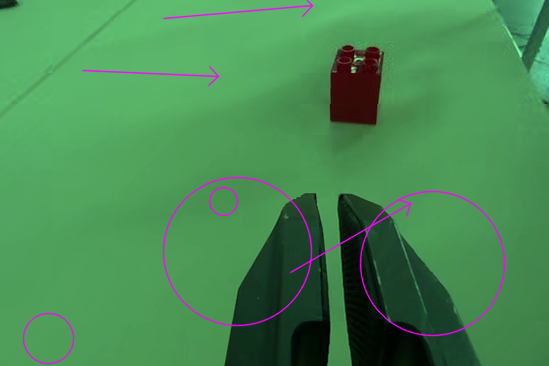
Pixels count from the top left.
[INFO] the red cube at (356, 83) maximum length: 5.0 centimetres
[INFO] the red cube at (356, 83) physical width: 3.3 centimetres
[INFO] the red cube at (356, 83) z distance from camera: 24.4 centimetres
